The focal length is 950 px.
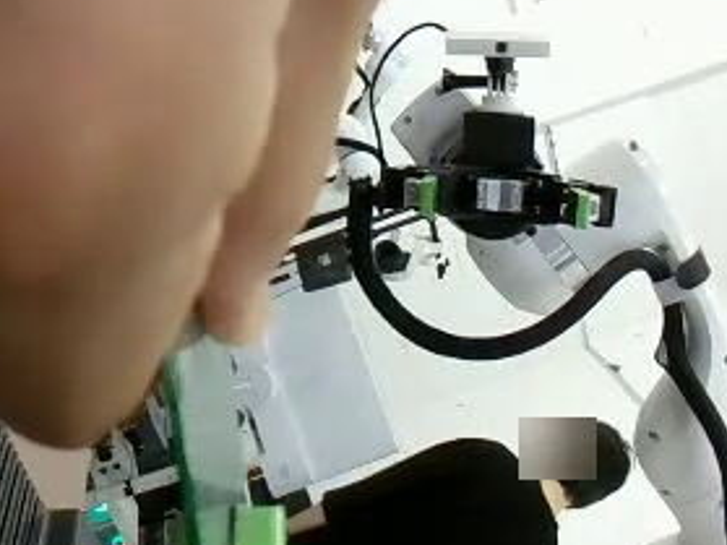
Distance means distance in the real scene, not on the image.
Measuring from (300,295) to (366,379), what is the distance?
297mm

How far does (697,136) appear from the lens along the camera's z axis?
4.803 m

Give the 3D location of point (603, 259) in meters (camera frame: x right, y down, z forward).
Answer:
(0.202, -0.012, 0.776)

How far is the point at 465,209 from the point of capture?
0.635 m

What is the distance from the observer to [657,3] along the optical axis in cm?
444.9

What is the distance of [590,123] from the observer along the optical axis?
15.190 feet

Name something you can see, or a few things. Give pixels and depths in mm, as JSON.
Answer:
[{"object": "thin board", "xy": [204, 423], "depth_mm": 126}]

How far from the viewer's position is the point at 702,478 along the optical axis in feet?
2.651

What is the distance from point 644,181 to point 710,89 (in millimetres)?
4334

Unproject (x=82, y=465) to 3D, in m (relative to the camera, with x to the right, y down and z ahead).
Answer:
(-0.258, 0.179, 0.832)

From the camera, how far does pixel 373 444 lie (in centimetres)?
259.1

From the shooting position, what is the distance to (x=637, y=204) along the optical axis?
77.6 centimetres

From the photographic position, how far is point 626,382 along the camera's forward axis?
4901 mm
